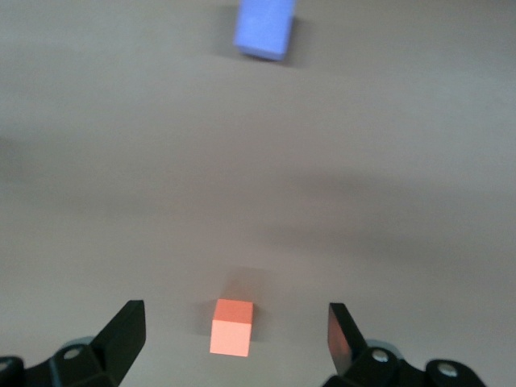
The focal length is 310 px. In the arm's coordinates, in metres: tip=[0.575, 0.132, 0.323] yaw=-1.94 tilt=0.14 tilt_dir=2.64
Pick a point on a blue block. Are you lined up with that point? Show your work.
Blue block: at (264, 22)
Where the gripper would land: (254, 180)
Error right in the image ~ 0.016 m
Error up in the image ~ 0.203 m
Image right, in the arm's axes = (cos(yaw), sin(yaw)) = (cos(-1.94), sin(-1.94)) = (-0.361, -0.933)
Image up, in the arm's axes = (-sin(yaw), cos(yaw)) = (0.933, -0.361)
Move = error right * image right + error up * image up = 0.016 * (-0.361, -0.933) + 0.203 * (0.933, -0.361) = (0.184, -0.088) m
Target = tip + move = (0.575, 0.132) + (0.184, -0.088) = (0.759, 0.044) m
Length of the move = sqrt(0.184**2 + (-0.088)**2) = 0.204 m
Lined up (within 0.02 m)? 0.204 >= 0.02, so no
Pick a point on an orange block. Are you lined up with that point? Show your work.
Orange block: at (231, 324)
Where the gripper would land: (254, 180)
Error right in the image ~ -0.038 m
Error up in the image ~ -0.218 m
Image right, in the arm's axes = (cos(yaw), sin(yaw)) = (cos(-1.94), sin(-1.94)) = (-0.361, -0.933)
Image up, in the arm's axes = (-sin(yaw), cos(yaw)) = (0.933, -0.361)
Move = error right * image right + error up * image up = -0.038 * (-0.361, -0.933) + (-0.218) * (0.933, -0.361) = (-0.190, 0.114) m
Target = tip + move = (0.575, 0.132) + (-0.190, 0.114) = (0.385, 0.246) m
Length of the move = sqrt((-0.190)**2 + 0.114**2) = 0.222 m
Lined up (within 0.02 m)? 0.222 >= 0.02, so no
